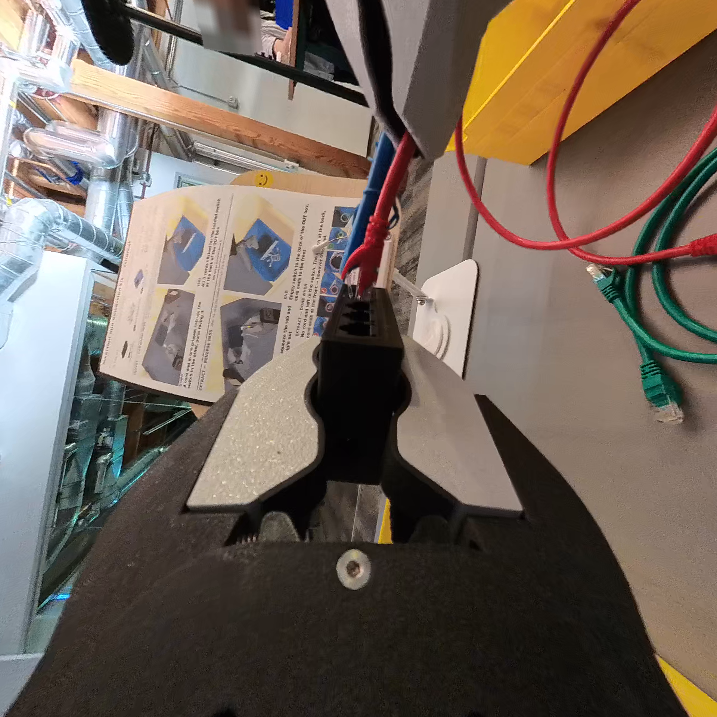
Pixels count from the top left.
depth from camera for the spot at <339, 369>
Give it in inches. Approx. 3.4 inches
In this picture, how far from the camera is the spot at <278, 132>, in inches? Approx. 101.4 inches
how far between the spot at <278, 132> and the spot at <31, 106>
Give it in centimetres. Approx. 192.4 centimetres
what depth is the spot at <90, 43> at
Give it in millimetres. Approx. 2355 millimetres
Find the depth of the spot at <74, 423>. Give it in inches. Approx. 113.4 inches
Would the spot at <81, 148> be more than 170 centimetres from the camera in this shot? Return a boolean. True
